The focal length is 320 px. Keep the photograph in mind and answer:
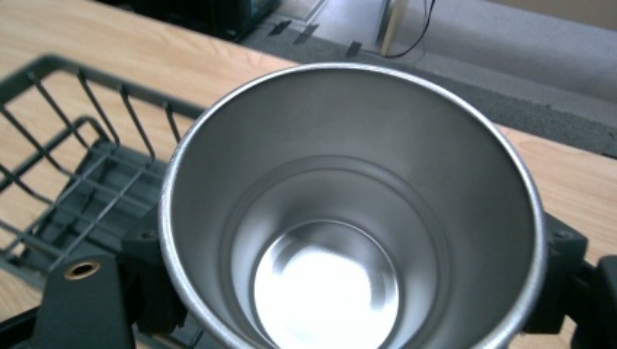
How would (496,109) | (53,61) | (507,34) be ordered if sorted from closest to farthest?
1. (53,61)
2. (496,109)
3. (507,34)

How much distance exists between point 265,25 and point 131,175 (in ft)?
5.577

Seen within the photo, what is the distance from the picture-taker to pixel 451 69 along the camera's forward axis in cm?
157.2

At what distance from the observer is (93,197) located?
194 mm

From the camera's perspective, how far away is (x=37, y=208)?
8.78 inches

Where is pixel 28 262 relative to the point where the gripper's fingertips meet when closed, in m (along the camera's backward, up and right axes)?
(-0.081, -0.048, -0.181)

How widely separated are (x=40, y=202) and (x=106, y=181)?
74mm

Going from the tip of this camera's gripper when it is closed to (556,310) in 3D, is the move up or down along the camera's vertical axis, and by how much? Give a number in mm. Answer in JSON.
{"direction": "down", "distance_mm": 24}

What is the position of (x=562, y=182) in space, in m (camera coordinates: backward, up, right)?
(-0.266, -0.007, 0.216)

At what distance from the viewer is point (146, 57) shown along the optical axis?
1.098 feet

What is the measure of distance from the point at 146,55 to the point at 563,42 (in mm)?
2257

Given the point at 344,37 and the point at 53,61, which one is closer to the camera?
the point at 53,61

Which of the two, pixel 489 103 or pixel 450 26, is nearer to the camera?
pixel 489 103

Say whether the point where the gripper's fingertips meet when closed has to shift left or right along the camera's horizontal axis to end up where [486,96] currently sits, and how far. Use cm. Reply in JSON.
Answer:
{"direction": "right", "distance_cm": 82.0}

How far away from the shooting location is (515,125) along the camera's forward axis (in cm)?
135.3

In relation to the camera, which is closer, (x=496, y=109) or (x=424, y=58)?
(x=496, y=109)

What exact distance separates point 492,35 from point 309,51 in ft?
3.543

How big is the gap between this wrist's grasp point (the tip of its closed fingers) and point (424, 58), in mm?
1715

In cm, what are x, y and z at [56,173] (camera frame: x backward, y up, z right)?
(-24.4, 0.0, -19.6)

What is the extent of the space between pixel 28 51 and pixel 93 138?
15.6cm

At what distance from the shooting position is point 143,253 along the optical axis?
0.068 meters

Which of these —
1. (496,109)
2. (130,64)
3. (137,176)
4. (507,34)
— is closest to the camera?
(137,176)

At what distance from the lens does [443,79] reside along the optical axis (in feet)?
4.987

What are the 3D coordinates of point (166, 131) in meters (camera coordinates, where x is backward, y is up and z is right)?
(-0.276, 0.037, -0.123)

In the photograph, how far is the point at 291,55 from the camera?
5.080 ft

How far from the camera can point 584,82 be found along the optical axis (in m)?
1.567

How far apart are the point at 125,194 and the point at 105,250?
0.113 ft
